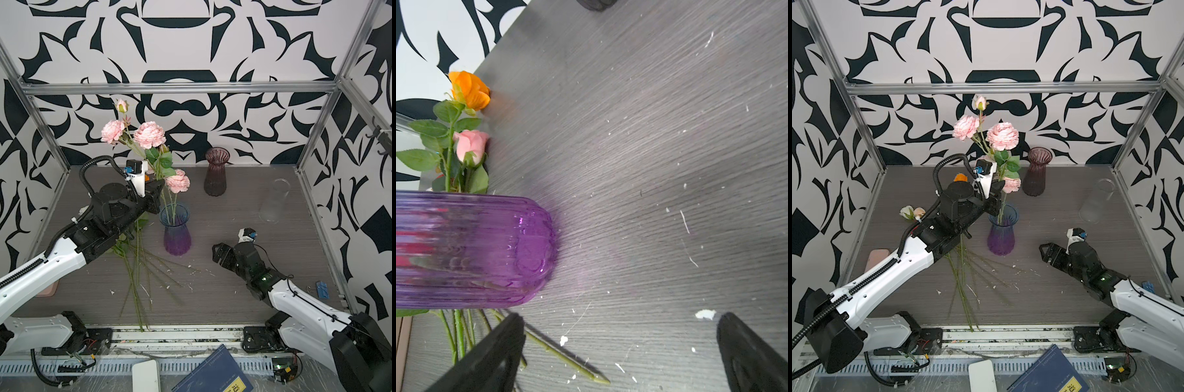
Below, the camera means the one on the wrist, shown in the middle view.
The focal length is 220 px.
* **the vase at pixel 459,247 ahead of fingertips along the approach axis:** 3 inches.
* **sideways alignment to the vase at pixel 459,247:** 5 inches to the left.
